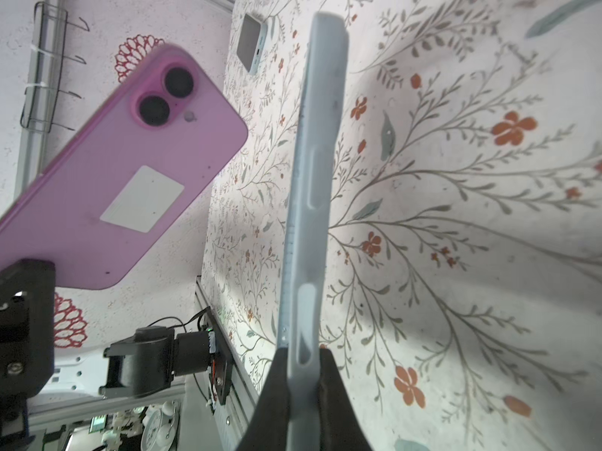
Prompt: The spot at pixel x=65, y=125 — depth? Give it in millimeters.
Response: 573 mm.

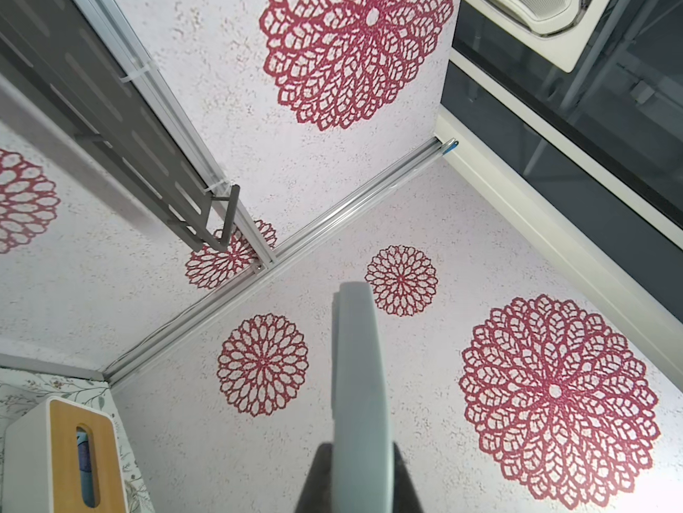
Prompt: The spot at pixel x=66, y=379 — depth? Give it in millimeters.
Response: 659 mm.

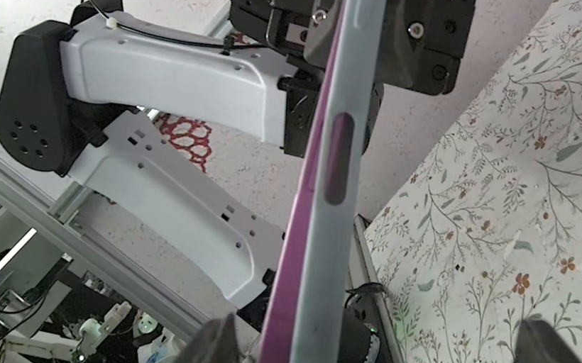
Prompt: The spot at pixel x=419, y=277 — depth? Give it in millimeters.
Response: 551 mm.

